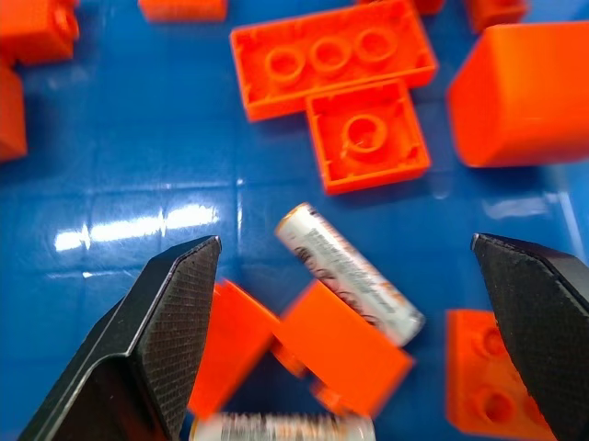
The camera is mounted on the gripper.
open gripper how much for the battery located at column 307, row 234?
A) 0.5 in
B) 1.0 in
A
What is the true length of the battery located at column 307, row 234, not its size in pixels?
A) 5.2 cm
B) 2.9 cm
A
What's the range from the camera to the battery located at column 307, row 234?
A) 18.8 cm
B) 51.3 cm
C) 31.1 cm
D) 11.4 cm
D
